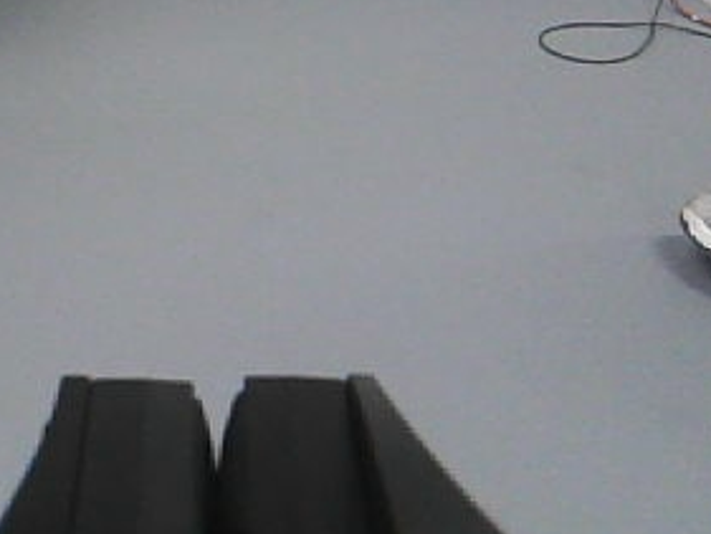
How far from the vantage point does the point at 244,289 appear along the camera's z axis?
1581 mm

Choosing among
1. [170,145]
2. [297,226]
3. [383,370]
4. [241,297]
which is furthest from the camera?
[170,145]

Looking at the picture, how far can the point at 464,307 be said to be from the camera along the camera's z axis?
5.201 feet

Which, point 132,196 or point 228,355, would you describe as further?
point 132,196

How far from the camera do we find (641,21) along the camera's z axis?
2.28 meters

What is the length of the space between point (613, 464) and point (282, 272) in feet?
1.53

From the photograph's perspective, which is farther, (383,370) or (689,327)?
(689,327)

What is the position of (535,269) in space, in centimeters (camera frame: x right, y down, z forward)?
(22.9, 0.1, 166.4)

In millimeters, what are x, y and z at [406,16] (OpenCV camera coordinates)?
(92, -449, 2239)

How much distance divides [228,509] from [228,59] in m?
1.99

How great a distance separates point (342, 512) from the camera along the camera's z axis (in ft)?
0.38

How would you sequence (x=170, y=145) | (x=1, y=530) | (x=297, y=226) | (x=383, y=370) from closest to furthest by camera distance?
(x=1, y=530), (x=383, y=370), (x=297, y=226), (x=170, y=145)

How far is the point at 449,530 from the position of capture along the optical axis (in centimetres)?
11.0

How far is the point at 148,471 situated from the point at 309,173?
169.6cm

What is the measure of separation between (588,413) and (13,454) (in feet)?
2.06

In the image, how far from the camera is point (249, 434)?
125 millimetres

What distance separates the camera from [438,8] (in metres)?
2.28

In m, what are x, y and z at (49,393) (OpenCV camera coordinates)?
(-0.326, 0.136, 1.334)

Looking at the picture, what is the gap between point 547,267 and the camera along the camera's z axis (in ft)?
5.48

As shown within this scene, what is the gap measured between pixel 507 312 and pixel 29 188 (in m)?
0.67

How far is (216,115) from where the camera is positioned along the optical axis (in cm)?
191.3

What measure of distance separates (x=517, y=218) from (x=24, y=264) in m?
0.67

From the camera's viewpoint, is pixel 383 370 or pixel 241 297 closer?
pixel 383 370
